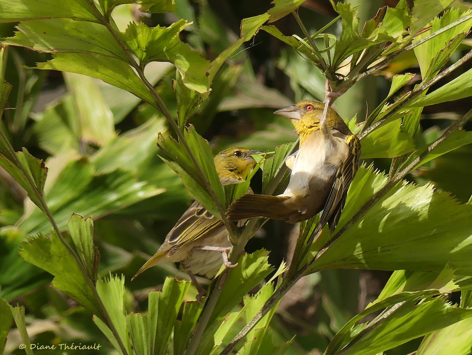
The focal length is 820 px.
1. Is point column 166, row 299 further back in the scene than the green leaf at column 89, row 195? Return a boolean.
false
2. What's the camera depth reading for the yellow-headed bird at column 203, row 226?
about 62.1 centimetres
3. Quick one: depth of point column 153, row 39?
about 36.0 centimetres
4. What's the depth to point column 405, row 232?
about 42.2 centimetres
5. Please give distance of the yellow-headed bird at column 203, row 226 from point column 405, row 232.
about 22.9 centimetres
